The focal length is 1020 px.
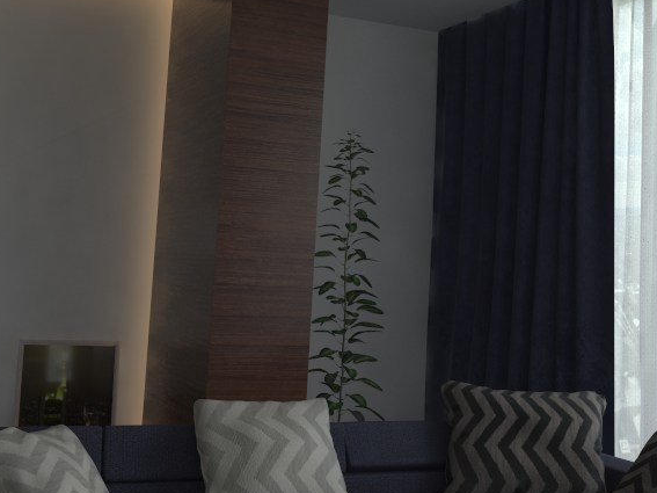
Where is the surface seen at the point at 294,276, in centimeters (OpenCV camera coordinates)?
(-15, 13, 450)

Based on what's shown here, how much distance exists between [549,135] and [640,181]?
22.8 inches

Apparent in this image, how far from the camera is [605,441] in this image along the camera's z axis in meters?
4.53

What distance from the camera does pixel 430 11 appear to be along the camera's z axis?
5.50 meters

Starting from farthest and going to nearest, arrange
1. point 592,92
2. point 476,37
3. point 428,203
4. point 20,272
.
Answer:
point 428,203 → point 476,37 → point 20,272 → point 592,92

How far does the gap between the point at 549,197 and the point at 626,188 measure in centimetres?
43

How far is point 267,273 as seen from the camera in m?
4.45

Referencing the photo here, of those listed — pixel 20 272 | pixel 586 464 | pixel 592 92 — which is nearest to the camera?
pixel 586 464

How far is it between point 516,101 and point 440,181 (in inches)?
32.3

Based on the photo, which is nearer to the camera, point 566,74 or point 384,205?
point 566,74

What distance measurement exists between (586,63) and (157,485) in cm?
276

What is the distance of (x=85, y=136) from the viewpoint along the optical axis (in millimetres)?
5287

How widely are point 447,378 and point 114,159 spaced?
218 centimetres

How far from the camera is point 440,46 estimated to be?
5.97 m

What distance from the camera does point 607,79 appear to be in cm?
458

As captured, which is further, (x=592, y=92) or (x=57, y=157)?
(x=57, y=157)

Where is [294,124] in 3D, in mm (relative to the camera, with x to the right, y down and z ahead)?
(-149, -539, 4500)

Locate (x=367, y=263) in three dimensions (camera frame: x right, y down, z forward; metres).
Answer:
(0.22, 0.09, 5.80)

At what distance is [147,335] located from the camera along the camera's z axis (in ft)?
17.8

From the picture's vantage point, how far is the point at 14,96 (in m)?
5.14

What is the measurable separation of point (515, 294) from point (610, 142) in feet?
3.09

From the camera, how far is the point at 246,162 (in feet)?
14.5

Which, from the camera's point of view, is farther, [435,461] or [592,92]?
[592,92]
